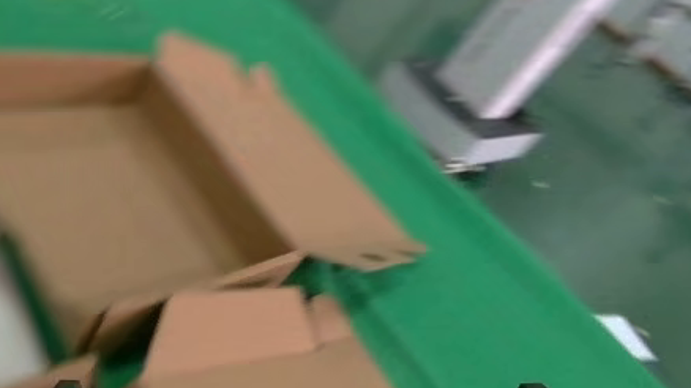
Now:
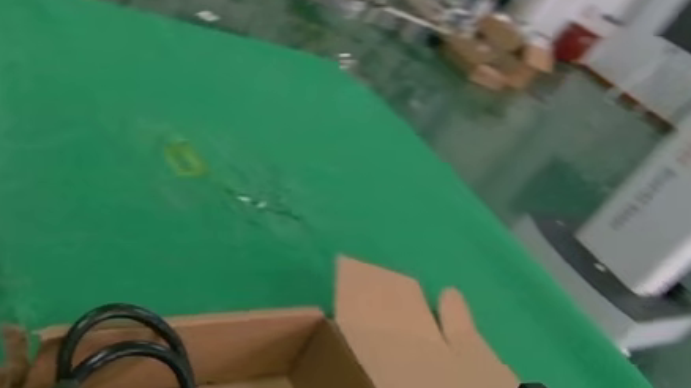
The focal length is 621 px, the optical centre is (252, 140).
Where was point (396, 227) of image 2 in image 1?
[229, 31]
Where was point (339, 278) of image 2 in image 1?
[165, 42]
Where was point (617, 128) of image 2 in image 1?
out of view
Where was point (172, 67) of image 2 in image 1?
out of view
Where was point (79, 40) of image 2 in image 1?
out of view
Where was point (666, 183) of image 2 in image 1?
[508, 22]
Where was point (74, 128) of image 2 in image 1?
out of view
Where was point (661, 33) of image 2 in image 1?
out of view
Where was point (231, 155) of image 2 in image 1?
out of view
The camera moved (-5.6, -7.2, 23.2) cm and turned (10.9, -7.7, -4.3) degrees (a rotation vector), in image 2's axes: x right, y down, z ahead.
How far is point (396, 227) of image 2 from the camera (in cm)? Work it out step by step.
Match in image 1: (229, 31)
Lens distortion: small
With the camera's turn undone = (229, 31) rotated by (-10.9, 7.7, 4.3) degrees = (316, 152)
Parallax in x = 316 - 396 = -80 px
Pixels from centre = 316 - 252 = 64 px
Depth = (focal length · move right - pixels from centre · move ahead) / parallax = (621 · (-5.6) - 64 · 23.2) / (-80) = (-3477.6 - 1484.8) / (-80) = -4962.4 / (-80) = 62.0 cm
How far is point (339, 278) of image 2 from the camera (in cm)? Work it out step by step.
Match in image 1: (165, 42)
Lens distortion: small
With the camera's turn undone = (165, 42) rotated by (-10.9, 7.7, 4.3) degrees = (253, 158)
Parallax in y = 158 - 278 = -120 px
Pixels from centre = 158 - 140 = 18 px
Depth = (focal length · move down - pixels from centre · move ahead) / parallax = (621 · (-7.2) - 18 · 23.2) / (-120) = (-4471.2 - 417.6) / (-120) = -4888.8 / (-120) = 40.7 cm
